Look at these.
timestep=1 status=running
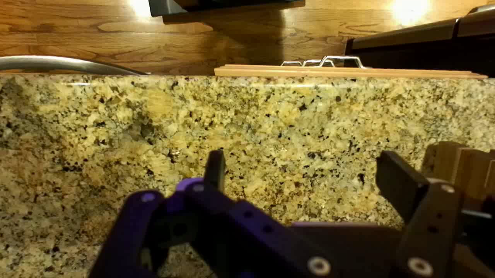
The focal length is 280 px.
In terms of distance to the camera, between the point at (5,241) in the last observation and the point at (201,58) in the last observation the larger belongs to the point at (201,58) in the last observation.
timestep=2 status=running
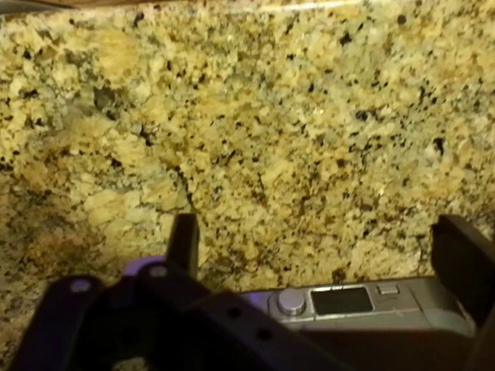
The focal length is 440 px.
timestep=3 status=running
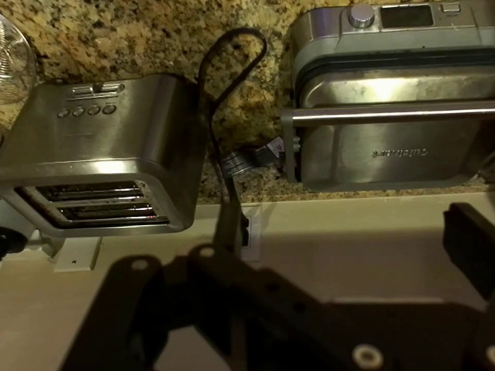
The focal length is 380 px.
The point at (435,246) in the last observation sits 62.8 cm from the camera.
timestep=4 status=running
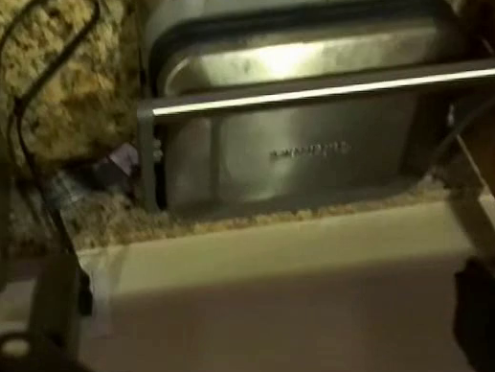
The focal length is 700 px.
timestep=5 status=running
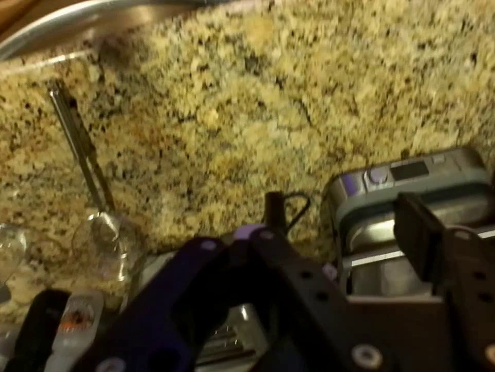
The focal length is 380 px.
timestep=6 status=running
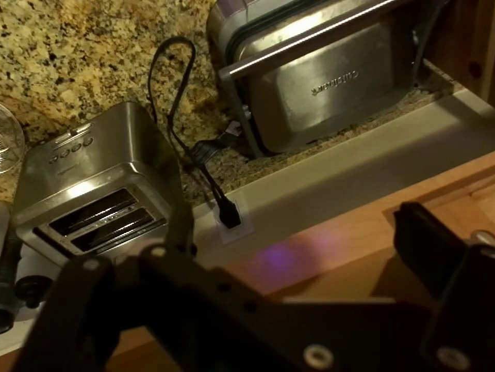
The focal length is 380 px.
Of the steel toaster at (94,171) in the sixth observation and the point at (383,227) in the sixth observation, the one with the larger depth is the steel toaster at (94,171) in the sixth observation.
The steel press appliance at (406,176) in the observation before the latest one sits 67.1 cm from the camera.
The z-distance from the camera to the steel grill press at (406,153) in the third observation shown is 52.6 cm.
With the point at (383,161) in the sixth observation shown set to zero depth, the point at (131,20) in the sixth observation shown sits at -11.2 cm.
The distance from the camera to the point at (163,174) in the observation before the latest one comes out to 69.7 cm.
